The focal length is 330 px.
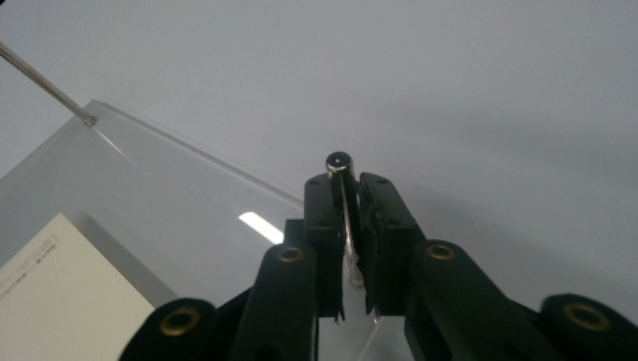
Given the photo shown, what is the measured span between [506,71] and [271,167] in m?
0.115

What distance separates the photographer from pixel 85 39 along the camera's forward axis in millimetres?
285

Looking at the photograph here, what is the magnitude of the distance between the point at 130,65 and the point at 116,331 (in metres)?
0.188

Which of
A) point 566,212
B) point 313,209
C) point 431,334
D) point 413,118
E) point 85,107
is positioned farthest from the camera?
point 85,107

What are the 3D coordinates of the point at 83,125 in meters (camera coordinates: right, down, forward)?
(-0.166, -0.039, 0.230)

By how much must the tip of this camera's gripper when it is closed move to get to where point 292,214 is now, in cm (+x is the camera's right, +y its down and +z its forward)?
(-2.0, 0.9, 3.4)

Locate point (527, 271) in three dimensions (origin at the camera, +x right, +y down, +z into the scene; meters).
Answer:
(0.070, 0.031, 0.109)

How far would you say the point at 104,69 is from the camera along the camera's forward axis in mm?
253

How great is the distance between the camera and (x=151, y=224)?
0.171 meters

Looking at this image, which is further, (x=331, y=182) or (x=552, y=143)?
(x=552, y=143)

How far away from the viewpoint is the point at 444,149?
5.38 inches

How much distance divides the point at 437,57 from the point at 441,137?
4.5cm

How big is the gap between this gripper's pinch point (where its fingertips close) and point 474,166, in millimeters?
57

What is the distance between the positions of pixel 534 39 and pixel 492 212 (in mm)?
85

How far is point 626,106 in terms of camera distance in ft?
0.397

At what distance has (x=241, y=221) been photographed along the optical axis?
154 millimetres

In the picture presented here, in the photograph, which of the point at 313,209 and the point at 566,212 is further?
the point at 566,212

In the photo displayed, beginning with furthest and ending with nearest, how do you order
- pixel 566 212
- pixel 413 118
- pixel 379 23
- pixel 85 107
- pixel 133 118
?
pixel 85 107 > pixel 133 118 > pixel 379 23 > pixel 413 118 > pixel 566 212

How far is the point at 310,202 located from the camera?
8.7 cm

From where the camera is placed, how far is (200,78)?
0.686ft

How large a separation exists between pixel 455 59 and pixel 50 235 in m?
0.244

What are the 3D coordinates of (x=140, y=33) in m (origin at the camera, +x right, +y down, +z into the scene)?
(-0.141, -0.117, 0.258)

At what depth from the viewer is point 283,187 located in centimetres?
15.5

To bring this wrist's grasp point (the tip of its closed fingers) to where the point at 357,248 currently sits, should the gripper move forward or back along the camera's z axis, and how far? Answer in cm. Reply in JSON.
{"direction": "back", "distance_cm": 1.8}

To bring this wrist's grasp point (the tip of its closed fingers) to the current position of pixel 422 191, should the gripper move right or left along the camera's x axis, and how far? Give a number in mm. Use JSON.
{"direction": "right", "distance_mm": 33}

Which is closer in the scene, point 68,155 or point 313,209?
point 313,209

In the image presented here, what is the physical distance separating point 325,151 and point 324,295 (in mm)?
90
